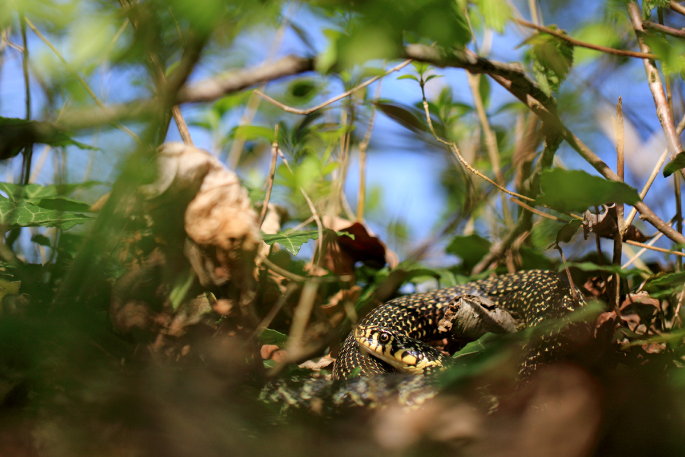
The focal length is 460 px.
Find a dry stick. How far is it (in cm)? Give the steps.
Location: (619, 205)
Endpoints: (617, 315), (619, 96)
Size in the image = sqrt((619 - 617)^2 + (315 - 96)^2) = 219 px
Physical size ≈ 10.0 cm
Distance = focal length * physical size / size in the image = 460 * 10.0 / 219 = 21.0 cm
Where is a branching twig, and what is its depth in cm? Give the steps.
Location: (333, 99)
Endpoints: (270, 103), (411, 60)
Size in the image = sqrt((411 - 270)^2 + (103 - 60)^2) = 147 px
Physical size ≈ 7.0 cm
Distance = focal length * physical size / size in the image = 460 * 7.0 / 147 = 21.9 cm
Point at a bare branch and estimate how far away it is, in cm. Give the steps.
Location: (585, 44)
Endpoints: (514, 19), (657, 57)
Size in the image = sqrt((657 - 514)^2 + (57 - 19)^2) = 148 px
Physical size ≈ 6.0 cm
Distance = focal length * physical size / size in the image = 460 * 6.0 / 148 = 18.6 cm
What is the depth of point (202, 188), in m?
0.189
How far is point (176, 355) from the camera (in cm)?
17.0
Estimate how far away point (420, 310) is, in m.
0.312
